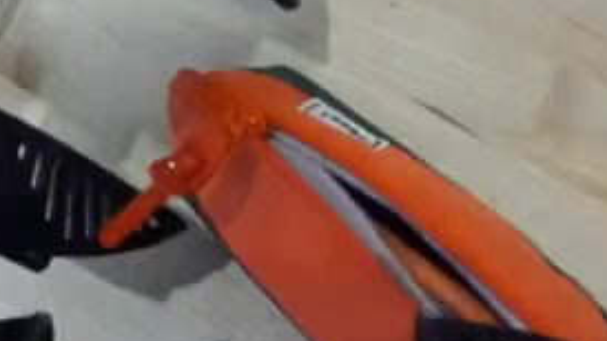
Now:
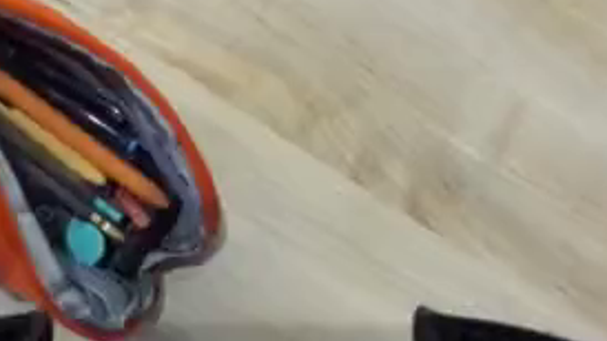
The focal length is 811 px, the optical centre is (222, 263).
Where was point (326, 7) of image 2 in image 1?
out of view
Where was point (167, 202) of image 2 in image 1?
out of view
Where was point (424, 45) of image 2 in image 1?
out of view
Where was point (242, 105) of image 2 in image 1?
out of view
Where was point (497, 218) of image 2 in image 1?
out of view
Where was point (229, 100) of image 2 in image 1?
out of view
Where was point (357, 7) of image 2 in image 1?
out of view
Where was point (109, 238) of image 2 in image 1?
out of view
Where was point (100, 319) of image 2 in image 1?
out of view
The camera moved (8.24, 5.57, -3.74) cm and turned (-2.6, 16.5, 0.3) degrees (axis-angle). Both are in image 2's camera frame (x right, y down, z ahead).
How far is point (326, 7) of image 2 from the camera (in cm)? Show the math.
Same point in image 1: out of view, so can't triangulate
Depth by eye: about 43.1 cm
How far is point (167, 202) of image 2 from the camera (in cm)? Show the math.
Same point in image 1: out of view, so can't triangulate
Depth by eye: about 38.0 cm
